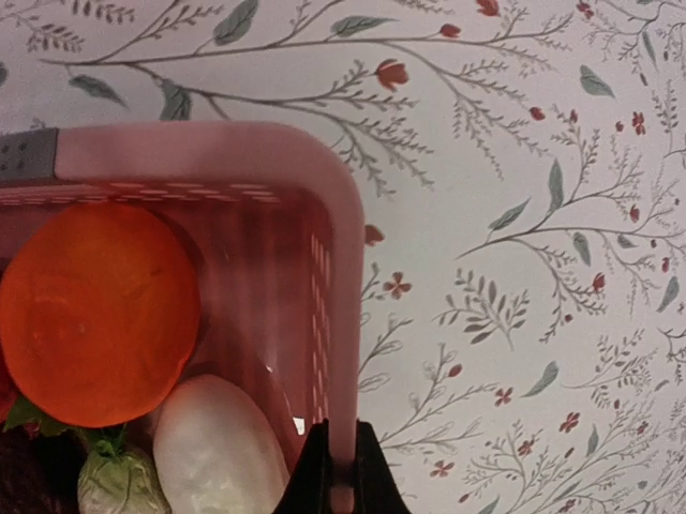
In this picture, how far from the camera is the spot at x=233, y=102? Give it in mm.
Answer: around 145 millimeters
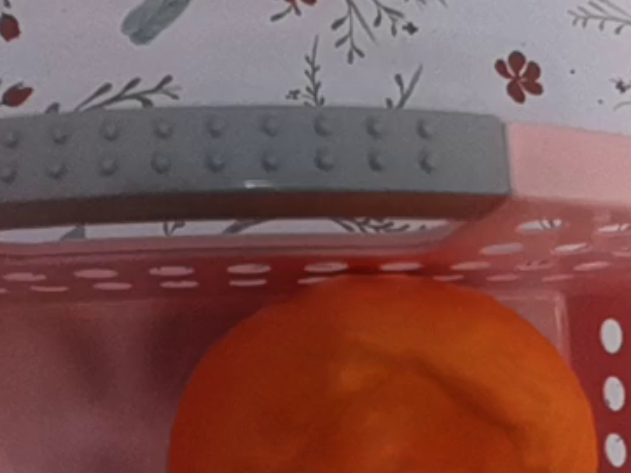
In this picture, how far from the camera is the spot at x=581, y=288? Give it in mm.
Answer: around 142 millimeters
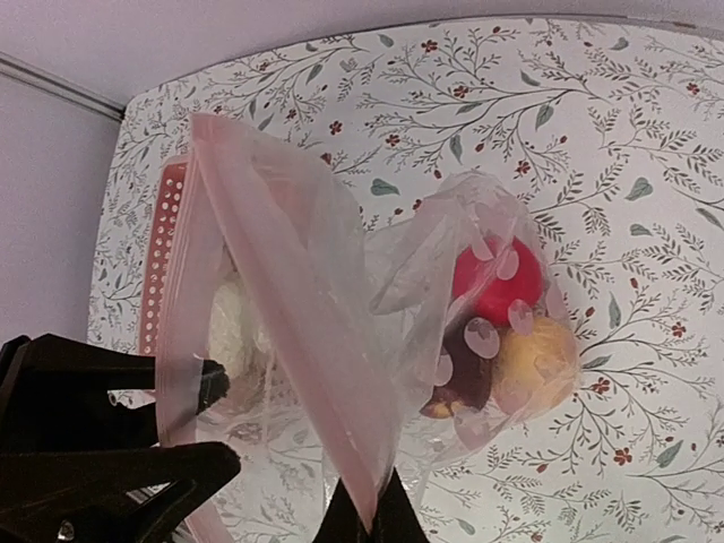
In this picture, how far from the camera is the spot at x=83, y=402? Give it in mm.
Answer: around 119 millimeters
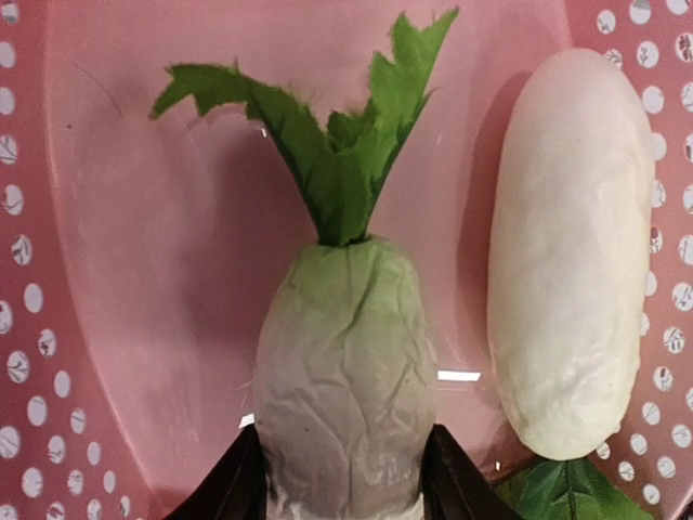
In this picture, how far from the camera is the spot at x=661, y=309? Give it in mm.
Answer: around 87 millimeters
